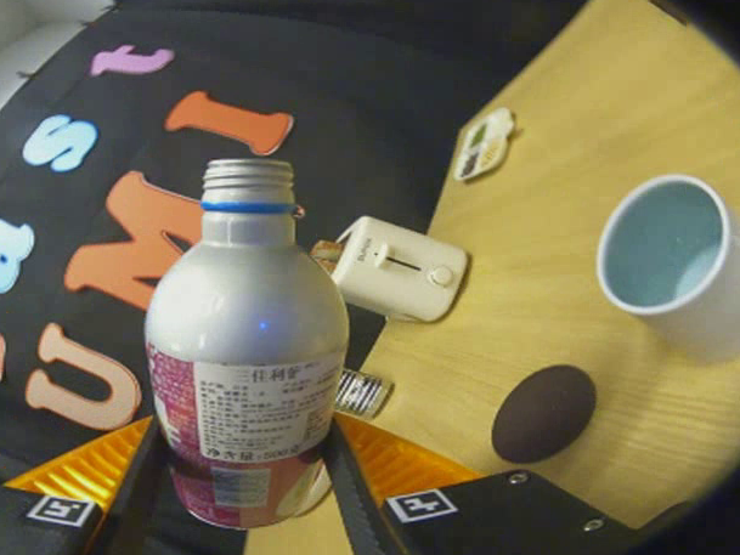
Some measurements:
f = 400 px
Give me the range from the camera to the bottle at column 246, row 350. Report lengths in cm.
9.1 centimetres
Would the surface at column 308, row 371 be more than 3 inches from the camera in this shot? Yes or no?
Yes
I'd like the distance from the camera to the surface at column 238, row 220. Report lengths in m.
0.098 metres
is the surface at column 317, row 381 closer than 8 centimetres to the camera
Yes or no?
No
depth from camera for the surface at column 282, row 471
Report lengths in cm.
11.2 centimetres
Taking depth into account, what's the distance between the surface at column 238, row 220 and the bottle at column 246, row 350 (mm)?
38 millimetres
